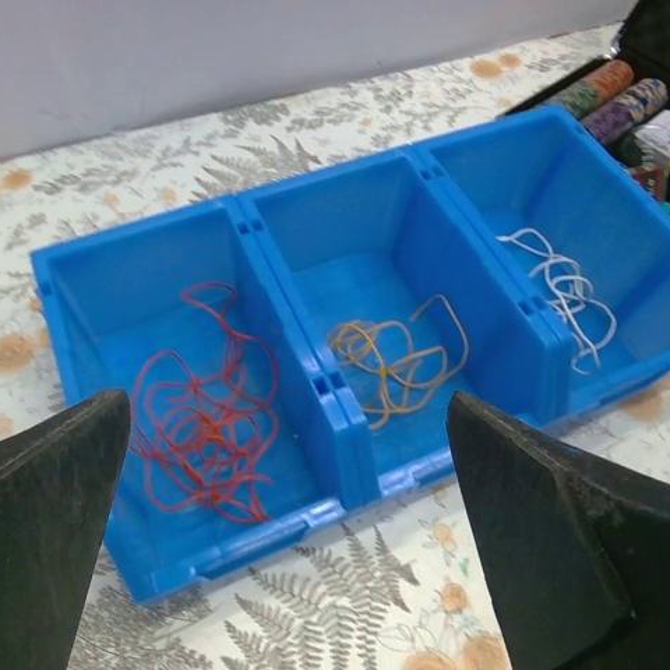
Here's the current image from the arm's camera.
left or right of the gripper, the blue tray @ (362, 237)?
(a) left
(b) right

b

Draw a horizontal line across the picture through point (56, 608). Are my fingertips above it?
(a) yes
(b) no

a

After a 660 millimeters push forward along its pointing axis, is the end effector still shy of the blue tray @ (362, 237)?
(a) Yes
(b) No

b

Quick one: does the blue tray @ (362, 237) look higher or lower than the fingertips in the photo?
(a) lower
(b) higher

b

